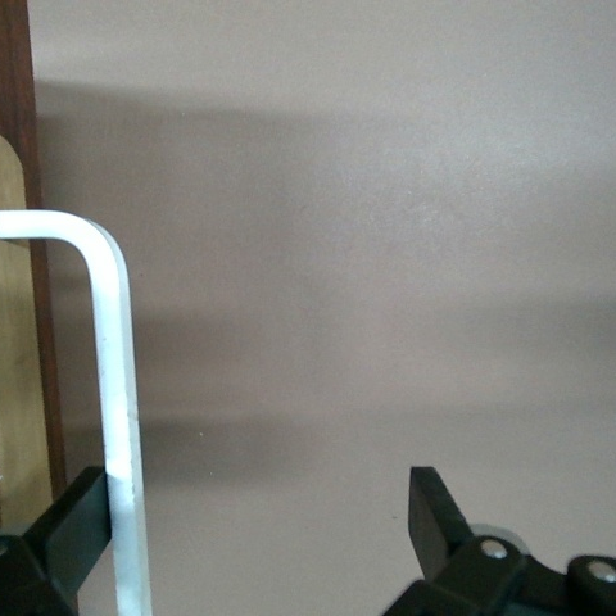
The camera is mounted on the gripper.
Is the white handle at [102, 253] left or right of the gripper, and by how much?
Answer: left: 0.043 meters
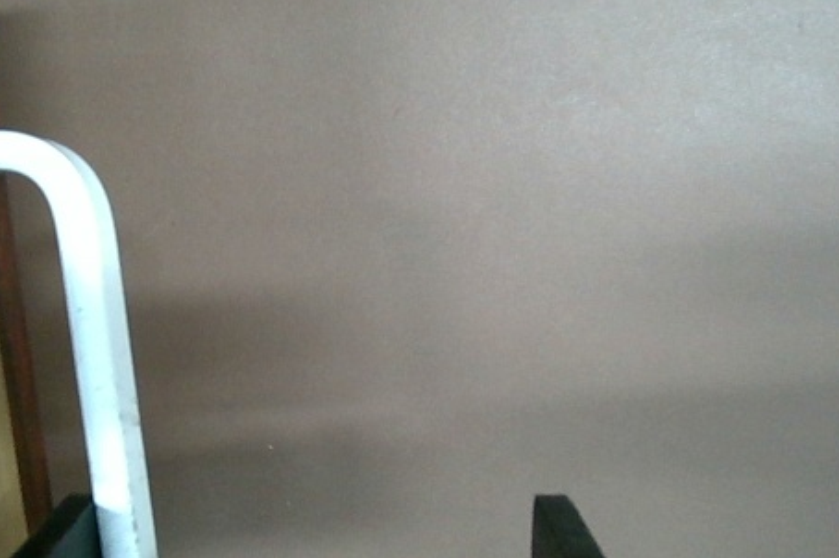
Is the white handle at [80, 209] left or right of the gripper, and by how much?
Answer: left: 0.045 meters
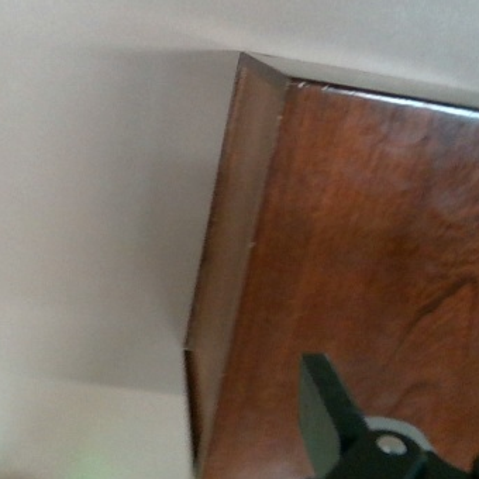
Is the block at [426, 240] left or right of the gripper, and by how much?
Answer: right: 0.184 meters
